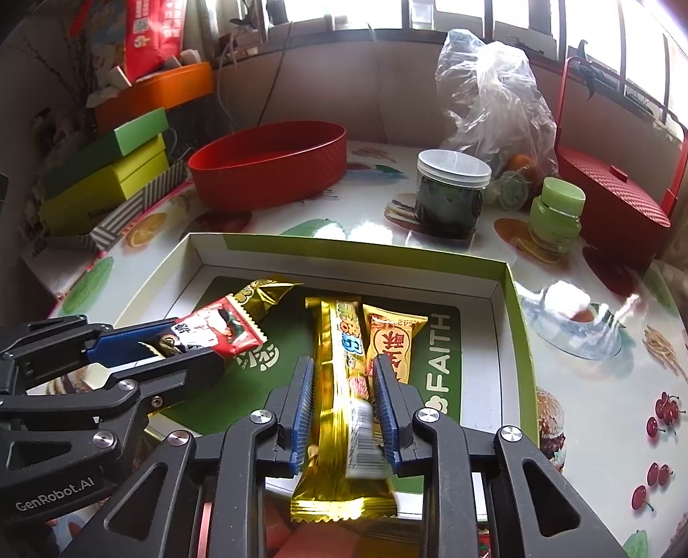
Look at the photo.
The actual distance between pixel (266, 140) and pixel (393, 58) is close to 0.261 m.
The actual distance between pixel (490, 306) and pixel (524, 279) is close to 0.056 m.
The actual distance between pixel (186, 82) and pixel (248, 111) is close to 0.159 m.
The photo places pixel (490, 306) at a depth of 0.174 m.
